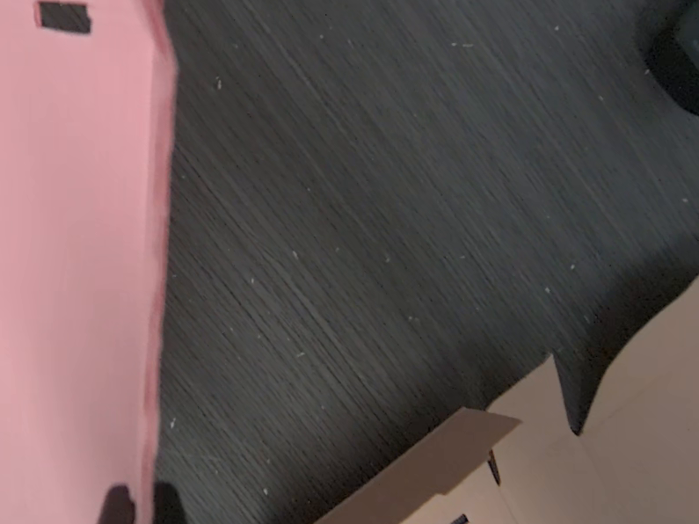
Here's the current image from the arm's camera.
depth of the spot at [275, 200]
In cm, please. 23.3
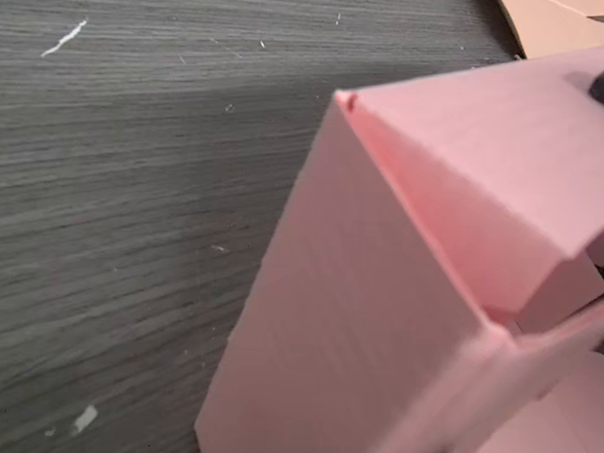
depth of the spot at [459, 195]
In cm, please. 7.3
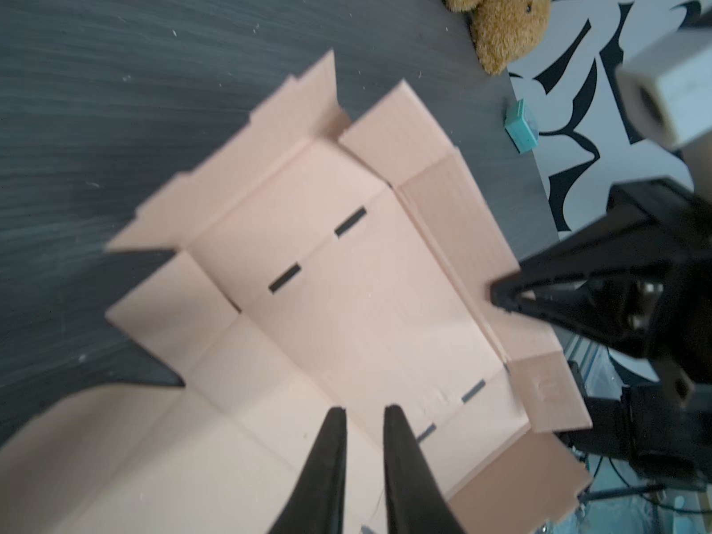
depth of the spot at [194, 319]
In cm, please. 14.6
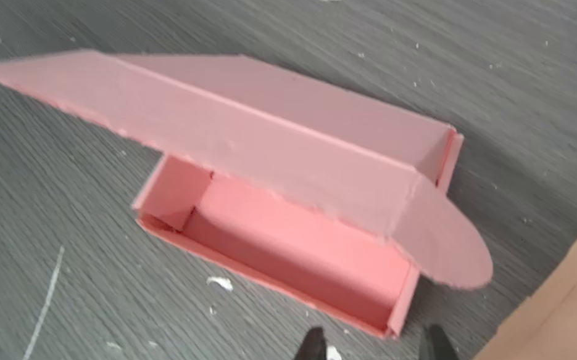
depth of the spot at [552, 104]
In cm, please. 24.3
